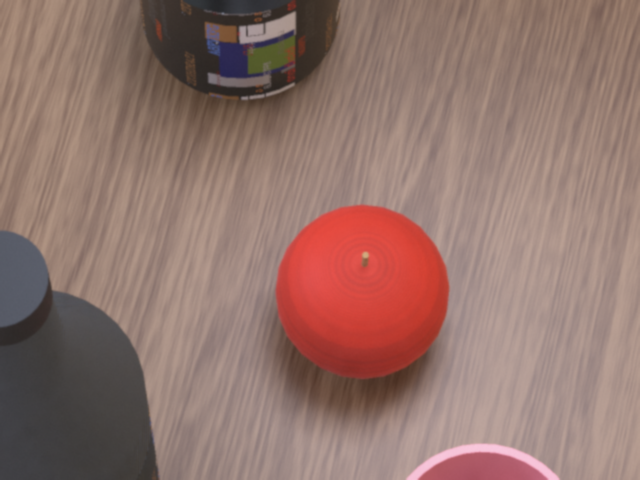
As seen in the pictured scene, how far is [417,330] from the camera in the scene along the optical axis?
1.06m

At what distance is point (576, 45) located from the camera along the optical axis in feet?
3.79

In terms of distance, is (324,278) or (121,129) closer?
(324,278)

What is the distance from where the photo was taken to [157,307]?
43.71 inches

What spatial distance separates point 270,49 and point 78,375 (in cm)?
26.9

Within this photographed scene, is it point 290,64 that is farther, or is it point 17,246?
point 290,64

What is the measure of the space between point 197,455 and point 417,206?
0.14m

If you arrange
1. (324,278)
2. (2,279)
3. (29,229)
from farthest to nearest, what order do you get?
(29,229) → (324,278) → (2,279)

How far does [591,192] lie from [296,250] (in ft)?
0.46

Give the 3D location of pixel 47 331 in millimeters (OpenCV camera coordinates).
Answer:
(-81, 27, 818)

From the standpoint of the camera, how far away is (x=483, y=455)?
39.54 inches

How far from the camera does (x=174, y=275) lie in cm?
111.5

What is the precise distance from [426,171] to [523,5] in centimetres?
8.7

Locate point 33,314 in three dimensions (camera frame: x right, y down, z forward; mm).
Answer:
(-83, 22, 793)

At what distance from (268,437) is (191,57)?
0.16 metres

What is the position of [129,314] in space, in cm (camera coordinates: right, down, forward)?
(-7.7, 3.0, 110.9)

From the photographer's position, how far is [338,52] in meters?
1.15

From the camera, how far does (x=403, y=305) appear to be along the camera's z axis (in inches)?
41.38

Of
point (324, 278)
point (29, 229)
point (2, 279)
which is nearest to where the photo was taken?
point (2, 279)

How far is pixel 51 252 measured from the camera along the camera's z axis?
3.668 feet

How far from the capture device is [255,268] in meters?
1.12

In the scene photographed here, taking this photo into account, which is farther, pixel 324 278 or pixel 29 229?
pixel 29 229

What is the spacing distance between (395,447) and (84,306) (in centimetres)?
22.7
